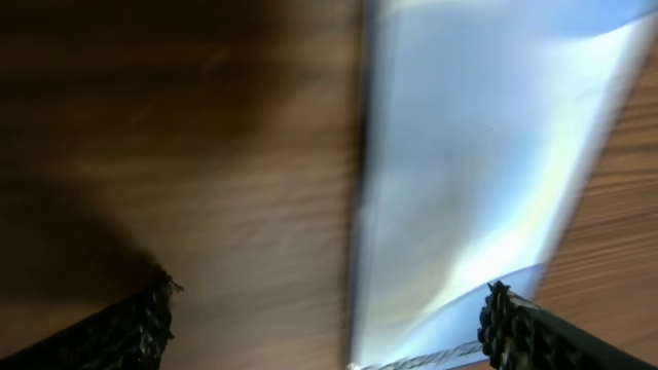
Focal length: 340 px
Which one is more in the foreground, pixel x=161, y=238 or pixel x=598, y=284? Answer: Pixel x=161, y=238, by the look of it.
From the camera's viewpoint, is pixel x=489, y=219 closer in than pixel x=436, y=78? (Y/N) Answer: N.
How far is pixel x=161, y=238 located from pixel x=436, y=78, in centimeters? Answer: 8.4 centimeters or so.
quick q: pixel x=327, y=25 under 3.7 centimeters from the cam? (Y/N) Answer: N.
In this photo, does pixel x=198, y=158 lie less than 10 centimeters from the point the shot was taken from? (Y/N) Answer: Y.
